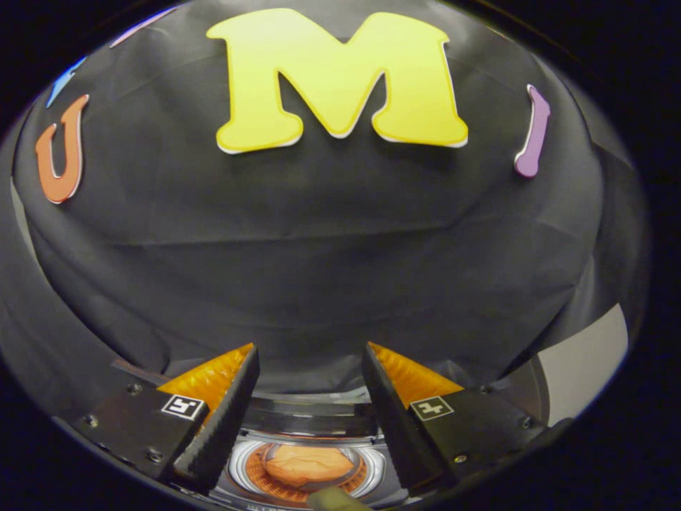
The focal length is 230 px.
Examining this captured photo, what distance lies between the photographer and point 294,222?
36.7 cm

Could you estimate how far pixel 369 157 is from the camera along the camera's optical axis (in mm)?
311

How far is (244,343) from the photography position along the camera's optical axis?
597 millimetres

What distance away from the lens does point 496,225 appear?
432mm

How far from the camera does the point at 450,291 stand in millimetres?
543

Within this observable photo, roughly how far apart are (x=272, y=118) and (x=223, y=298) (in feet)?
1.420

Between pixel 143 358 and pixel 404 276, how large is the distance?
1112 millimetres

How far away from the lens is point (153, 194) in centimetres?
28.6

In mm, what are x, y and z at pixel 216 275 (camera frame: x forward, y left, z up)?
(419, 253, -48)

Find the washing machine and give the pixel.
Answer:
(309,426)

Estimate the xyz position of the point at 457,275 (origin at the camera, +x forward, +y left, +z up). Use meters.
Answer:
(0.509, -0.291, -0.053)

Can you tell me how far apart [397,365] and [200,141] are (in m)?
0.388

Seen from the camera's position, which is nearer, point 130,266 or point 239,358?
point 239,358

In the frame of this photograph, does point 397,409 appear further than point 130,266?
No

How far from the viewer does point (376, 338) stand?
2.076 ft

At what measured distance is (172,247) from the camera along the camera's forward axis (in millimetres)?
360

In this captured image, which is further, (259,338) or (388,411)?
(259,338)

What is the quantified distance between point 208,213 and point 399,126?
13.57 inches
